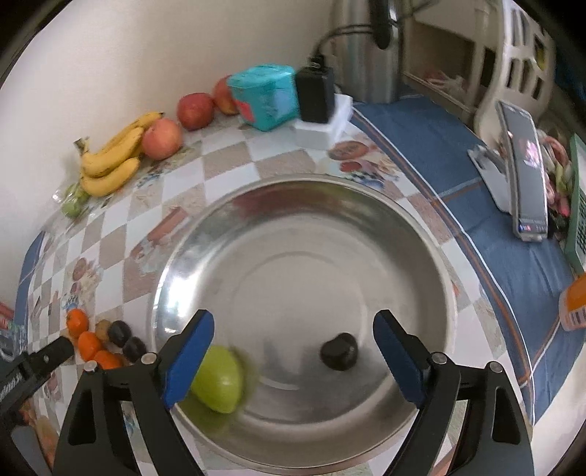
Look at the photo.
Operator: Could you estimate how far the steel bowl at (x=421, y=256) is from the camera? Reply in plain English.
Robot: The camera is 14.9 cm from the steel bowl at (x=421, y=256).
Operator: How far apart, point to point, are point (x=245, y=107) and point (x=272, y=292)? Reply in plain English.
Robot: The distance is about 25.9 cm.
Operator: Find a white block and give the pixel.
Robot: (x=315, y=135)
Operator: whats closer to the camera point (x=307, y=207) or the small dark fruit at (x=339, y=353)
Reply in plain English.
Robot: The small dark fruit at (x=339, y=353) is nearer.
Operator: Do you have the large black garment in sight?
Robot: no
Operator: how far apart point (x=220, y=217) and point (x=367, y=279)
Reply in plain English.
Robot: Estimated: 13.9 cm.
